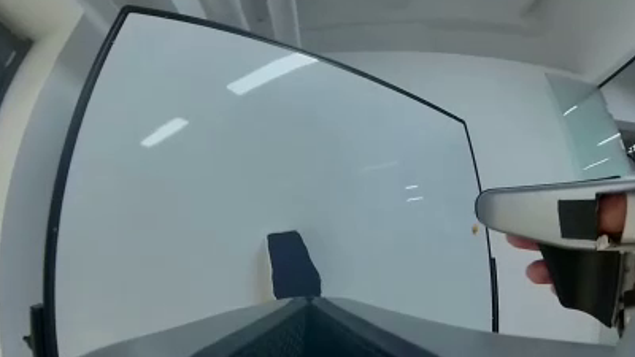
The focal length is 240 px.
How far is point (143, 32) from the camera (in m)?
0.35
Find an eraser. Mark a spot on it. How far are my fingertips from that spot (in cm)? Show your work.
Where the fingertips would meet: pixel (333, 289), depth: about 11.0 cm
Eraser: pixel (291, 265), depth: about 36.4 cm
Forward = object depth - fingertip depth = 36.4 - 11.0 = 25.4 cm
Right of the fingertips: about -4.9 cm
Down from the fingertips: about 8.3 cm
Total distance = sqrt(forward^2 + right^2 + down^2) = sqrt(25.4^2 + (-4.9)^2 + 8.3^2) = 27.2 cm
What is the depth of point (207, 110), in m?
0.39
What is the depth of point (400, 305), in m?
0.53
